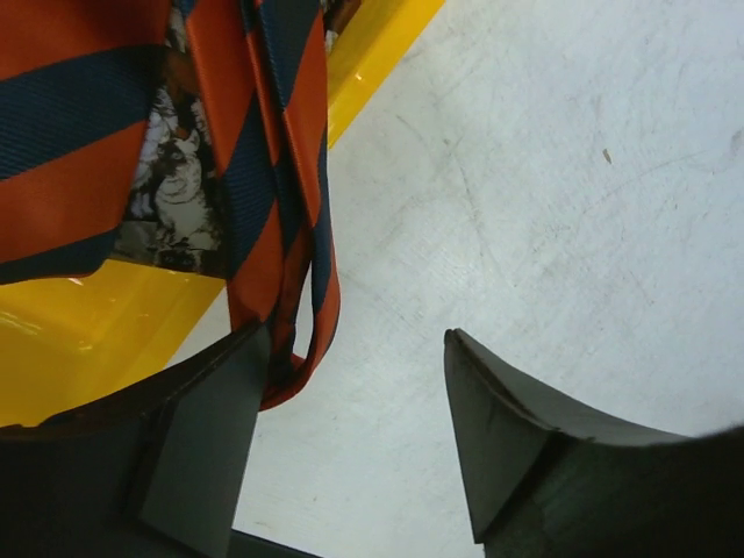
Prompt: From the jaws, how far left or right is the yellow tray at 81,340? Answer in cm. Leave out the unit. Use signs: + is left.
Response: 13.3

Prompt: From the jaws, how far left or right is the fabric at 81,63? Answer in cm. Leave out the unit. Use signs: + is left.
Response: 6.6

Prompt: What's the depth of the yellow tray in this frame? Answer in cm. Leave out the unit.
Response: 21.6

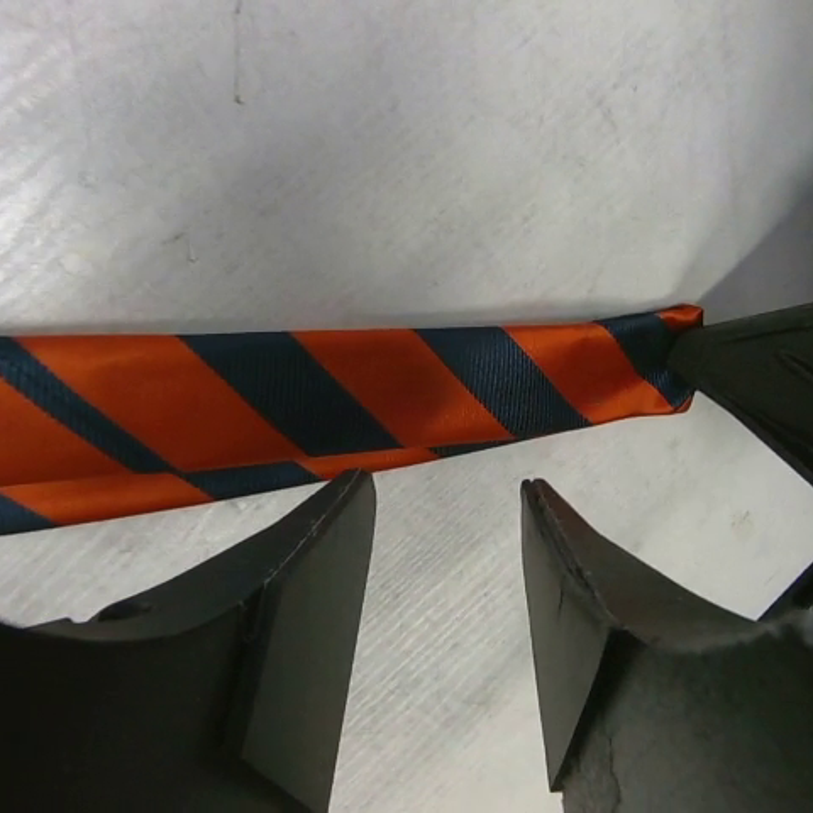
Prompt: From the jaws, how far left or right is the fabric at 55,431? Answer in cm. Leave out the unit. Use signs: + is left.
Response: 8.5

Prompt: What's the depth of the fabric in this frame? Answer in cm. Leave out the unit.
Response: 14.4

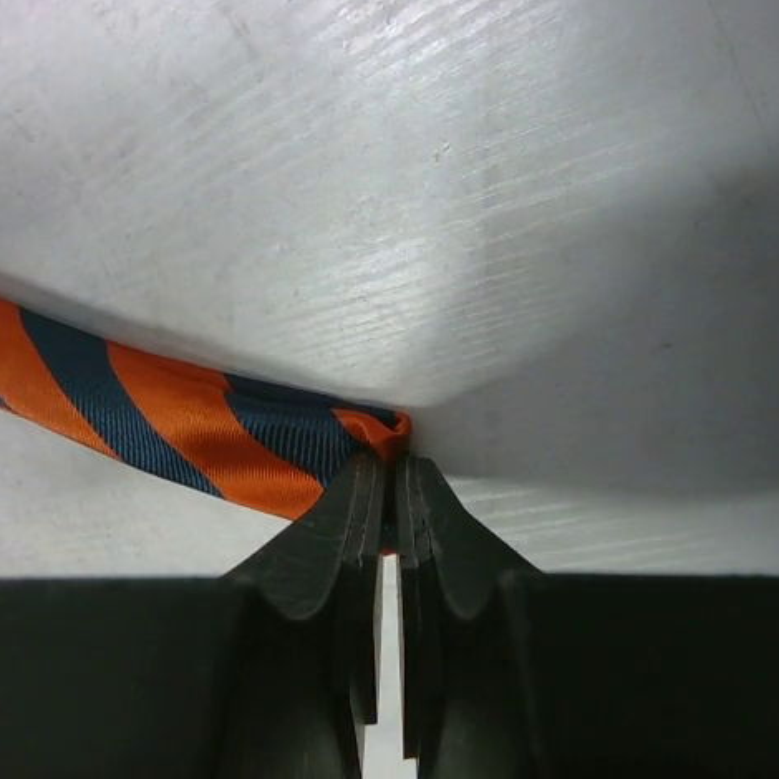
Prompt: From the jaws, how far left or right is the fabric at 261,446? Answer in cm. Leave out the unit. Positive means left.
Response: 2.8

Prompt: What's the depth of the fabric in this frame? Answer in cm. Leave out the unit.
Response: 15.3

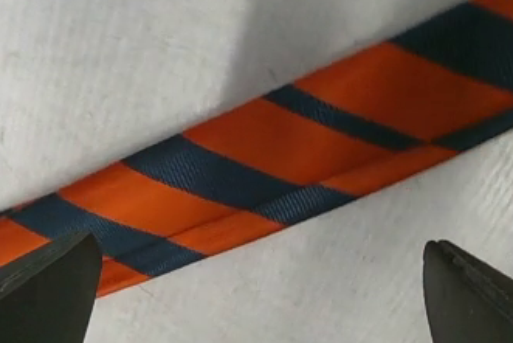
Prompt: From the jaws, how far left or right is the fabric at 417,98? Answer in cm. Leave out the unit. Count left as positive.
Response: -4.7

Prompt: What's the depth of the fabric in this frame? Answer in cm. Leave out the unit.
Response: 18.9

